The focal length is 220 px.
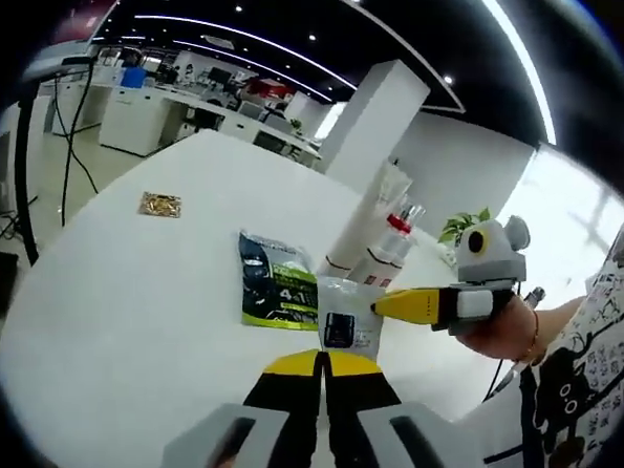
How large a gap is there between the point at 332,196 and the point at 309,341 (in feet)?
2.129

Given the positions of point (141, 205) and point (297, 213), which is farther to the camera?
point (297, 213)

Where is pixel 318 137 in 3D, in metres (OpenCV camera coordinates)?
(0.141, -2.369, 5.088)

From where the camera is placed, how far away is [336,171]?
274.0cm

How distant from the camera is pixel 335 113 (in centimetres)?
489.2

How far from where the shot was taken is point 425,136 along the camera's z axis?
2914 mm

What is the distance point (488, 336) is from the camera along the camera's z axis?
0.141m

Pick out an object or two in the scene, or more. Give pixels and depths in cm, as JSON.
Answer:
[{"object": "sachet", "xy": [346, 321], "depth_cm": 13.4}]

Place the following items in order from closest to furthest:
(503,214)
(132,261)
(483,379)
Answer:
(132,261) → (483,379) → (503,214)

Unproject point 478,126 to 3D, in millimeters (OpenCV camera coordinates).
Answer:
(2242, -1521, 2105)

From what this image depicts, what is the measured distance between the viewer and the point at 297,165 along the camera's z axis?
104.0 centimetres

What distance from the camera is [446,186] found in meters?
2.409

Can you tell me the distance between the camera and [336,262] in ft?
0.977

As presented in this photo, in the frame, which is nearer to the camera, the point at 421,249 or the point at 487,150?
the point at 421,249

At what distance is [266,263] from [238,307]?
0.278 ft

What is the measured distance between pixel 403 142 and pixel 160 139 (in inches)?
142.30

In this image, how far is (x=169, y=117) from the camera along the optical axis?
196.6 cm

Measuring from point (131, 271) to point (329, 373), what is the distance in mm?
201
